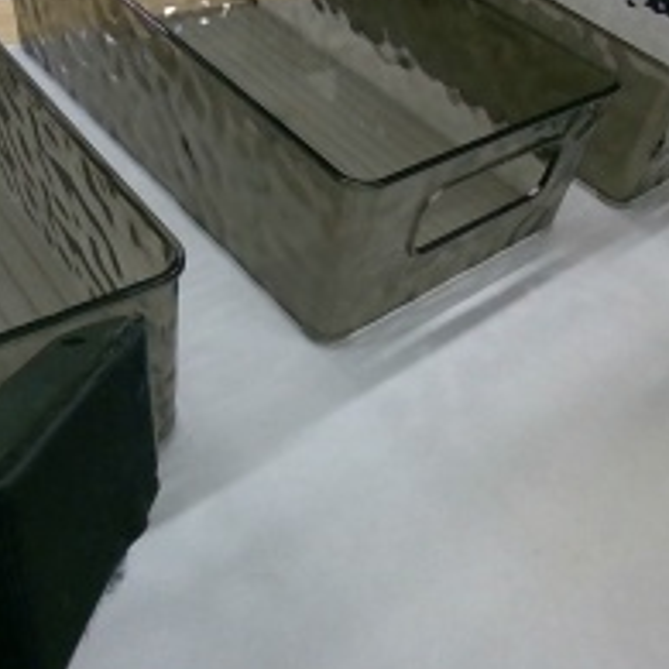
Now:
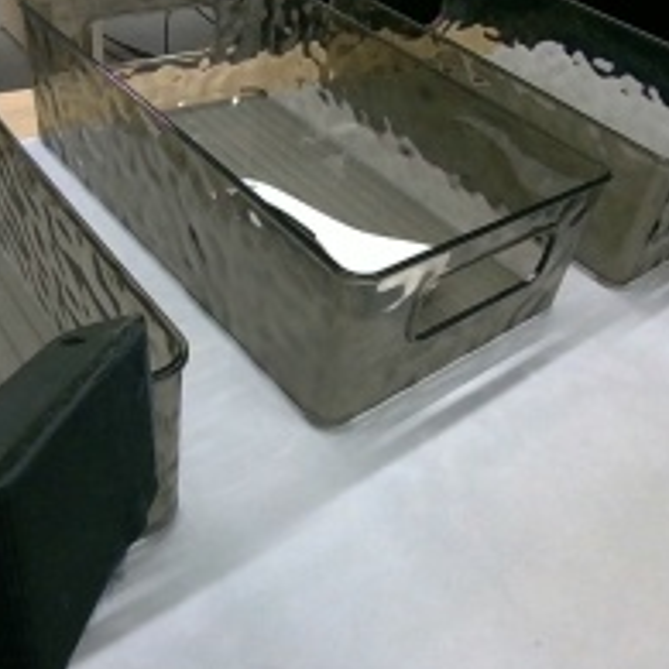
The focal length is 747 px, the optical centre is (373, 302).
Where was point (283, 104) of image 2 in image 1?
[275, 13]
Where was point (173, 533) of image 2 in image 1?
[171, 446]
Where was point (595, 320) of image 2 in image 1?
[596, 238]
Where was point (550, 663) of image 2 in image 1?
[549, 572]
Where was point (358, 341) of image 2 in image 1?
[358, 253]
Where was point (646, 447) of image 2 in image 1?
[646, 364]
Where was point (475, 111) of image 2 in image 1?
[478, 18]
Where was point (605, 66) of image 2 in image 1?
out of view
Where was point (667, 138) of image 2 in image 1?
out of view
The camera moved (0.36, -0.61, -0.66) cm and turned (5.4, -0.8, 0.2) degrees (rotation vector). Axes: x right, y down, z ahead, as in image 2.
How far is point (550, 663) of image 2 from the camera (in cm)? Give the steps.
In image 1: (549, 572)
Lens distortion: small
With the camera's turn undone = (549, 572) rotated by (-5.4, 0.8, -0.2) degrees = (568, 655)
Disparity in x = 568 − 550 = 18 px
Pixels from centre = 568 − 373 = 195 px
Depth = (focal length × move right − pixels from centre × move ahead) / disparity = (747 × 0.36 − 195 × (-0.66)) / 18 = (268.92 − (-128.7)) / 18 = 397.62 / 18 = 22.1 cm
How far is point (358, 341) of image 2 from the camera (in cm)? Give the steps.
In image 1: (358, 253)
Lens distortion: small
With the camera's turn undone = (358, 253) rotated by (-5.4, 0.8, -0.2) degrees = (368, 324)
Disparity in y = 324 − 341 = -17 px
Pixels from centre = 324 − 302 = 22 px
Depth = (focal length × move down − pixels from centre × move ahead) / disparity = (747 × (-0.61) − 22 × (-0.66)) / (-17) = (-455.67 − (-14.52)) / (-17) = -441.15 / (-17) = 25.9 cm
